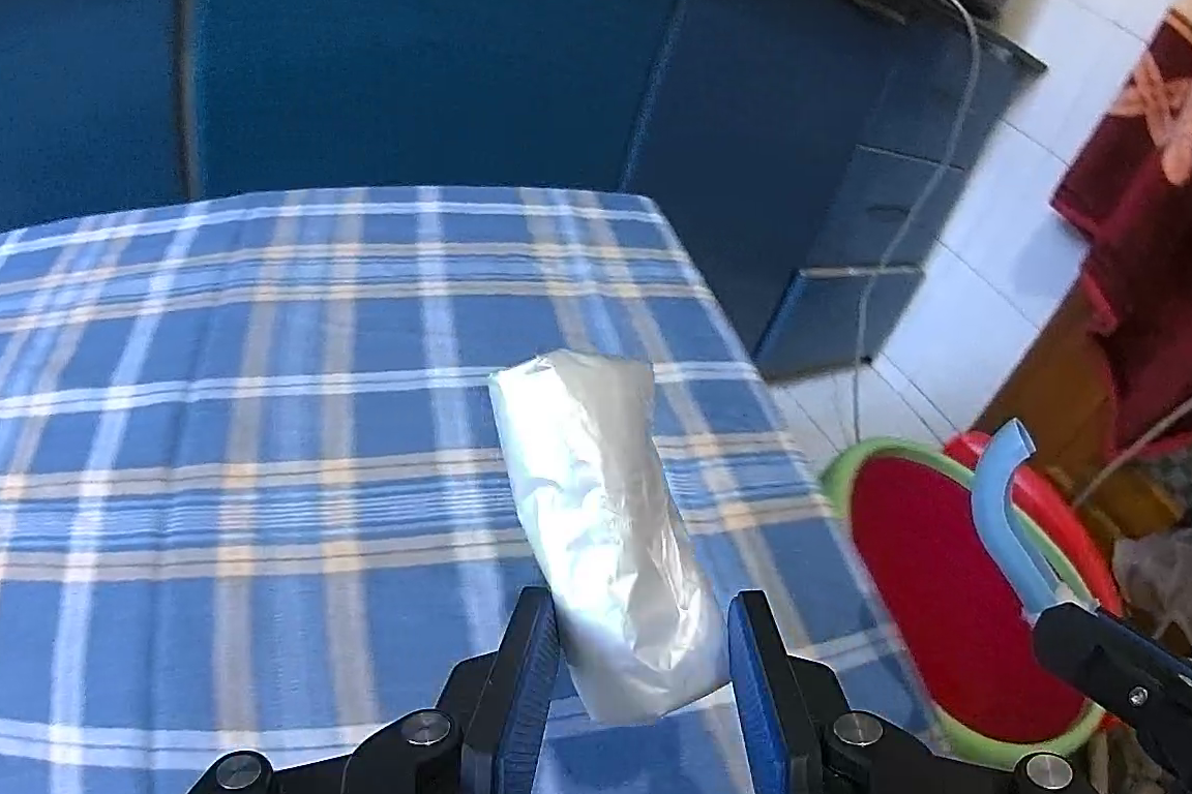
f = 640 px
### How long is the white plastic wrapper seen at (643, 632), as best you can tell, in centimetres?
About 7.1 centimetres

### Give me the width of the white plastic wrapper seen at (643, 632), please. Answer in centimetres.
About 2.9 centimetres

